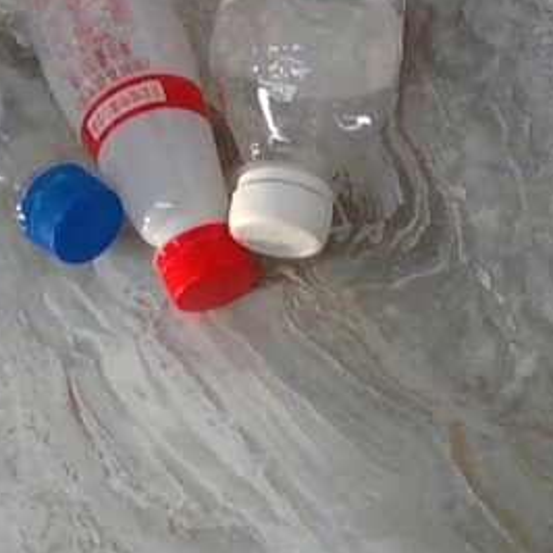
Q1. Would pushing the white cap @ x=283, y=202 away from the blue cap @ x=71, y=215 send it rightward in this image?
A1. Yes

Q2. Suppose the red cap @ x=204, y=267 gets packed so it sits right over the blue cap @ x=71, y=215. In the photo, does the red cap @ x=204, y=267 move right or left?
A2. Left

